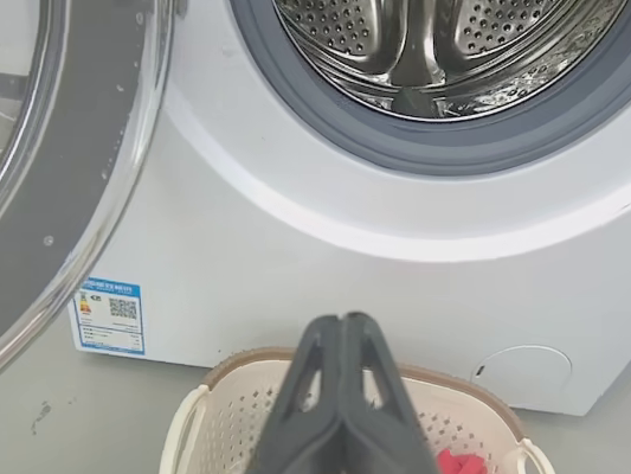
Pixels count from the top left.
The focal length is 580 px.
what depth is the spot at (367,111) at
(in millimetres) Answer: About 495 mm from the camera.
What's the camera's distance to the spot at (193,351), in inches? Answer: Close to 25.1 in.
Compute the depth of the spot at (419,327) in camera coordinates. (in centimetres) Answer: Maybe 58.9 cm.
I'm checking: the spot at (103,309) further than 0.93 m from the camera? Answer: no
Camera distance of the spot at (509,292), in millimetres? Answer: 552 mm.
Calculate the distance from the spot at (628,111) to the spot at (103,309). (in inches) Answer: They're about 20.5 in apart.
